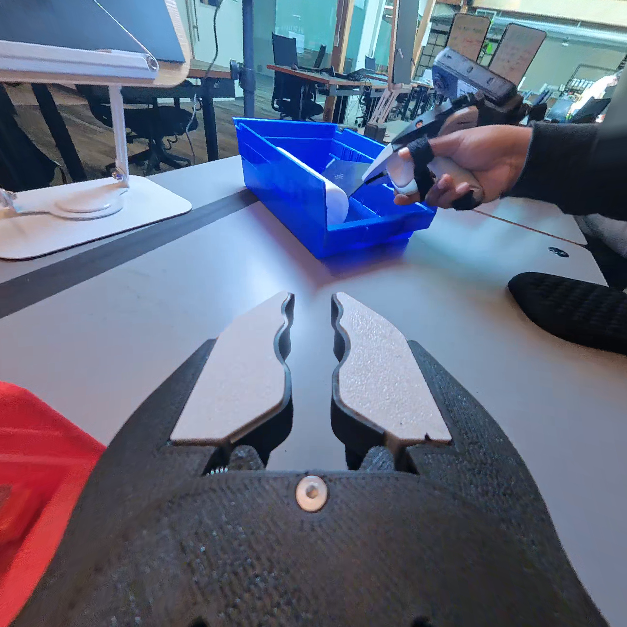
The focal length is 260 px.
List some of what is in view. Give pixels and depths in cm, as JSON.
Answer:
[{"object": "worktop", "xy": [169, 322], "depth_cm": 24.5}]

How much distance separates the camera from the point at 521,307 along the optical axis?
342 millimetres

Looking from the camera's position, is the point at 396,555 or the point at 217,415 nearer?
the point at 396,555

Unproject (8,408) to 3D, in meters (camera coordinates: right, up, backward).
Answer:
(-0.107, -0.033, -0.092)

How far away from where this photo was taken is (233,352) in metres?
0.089

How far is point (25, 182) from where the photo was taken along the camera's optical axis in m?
1.419

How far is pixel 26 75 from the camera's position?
0.771 feet

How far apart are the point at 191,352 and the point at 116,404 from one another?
0.061m

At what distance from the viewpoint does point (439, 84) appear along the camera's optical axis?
347 millimetres

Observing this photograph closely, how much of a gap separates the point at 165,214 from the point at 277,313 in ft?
1.186

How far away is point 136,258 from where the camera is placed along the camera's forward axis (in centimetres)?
30.3

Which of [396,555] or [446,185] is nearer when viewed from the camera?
[396,555]

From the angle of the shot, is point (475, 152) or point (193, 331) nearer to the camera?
point (193, 331)

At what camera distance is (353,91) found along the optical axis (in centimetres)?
310.0

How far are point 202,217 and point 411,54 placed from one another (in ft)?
3.646

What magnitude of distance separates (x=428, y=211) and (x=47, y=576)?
0.457 metres

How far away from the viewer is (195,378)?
78 mm

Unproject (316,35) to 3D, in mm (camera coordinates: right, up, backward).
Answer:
(60, 4838, -4577)
